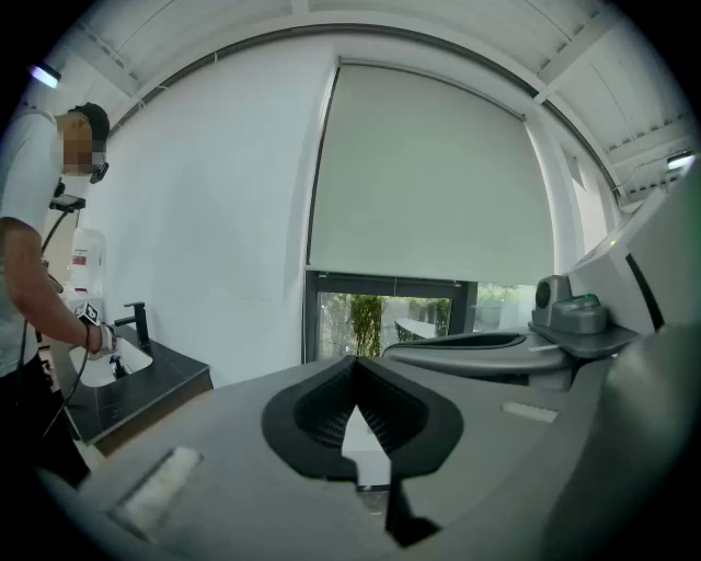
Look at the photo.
Depth estimate for the spot at (435, 220), please.
A: 61.2 cm B: 128.2 cm

A

Depth estimate for the spot at (370, 138), please.
A: 7.2 cm B: 60.3 cm C: 14.6 cm D: 29.6 cm

B

Depth estimate for the spot at (485, 277), please.
A: 61.9 cm B: 32.8 cm

A

Depth estimate for the spot at (367, 128), please.
A: 60.2 cm B: 26.0 cm C: 39.6 cm

A

Depth estimate for the spot at (460, 288), please.
A: 71.2 cm B: 140.9 cm C: 36.0 cm D: 278.7 cm

A

Depth estimate for the spot at (269, 368), please.
A: 84.1 cm B: 44.7 cm

B

The spot at (324, 229) — depth?
A: 5.8 cm B: 12.6 cm C: 27.8 cm D: 61.1 cm

D

How far off is the spot at (460, 288) from the spot at (324, 229)?
A: 123.3 cm B: 67.7 cm

B

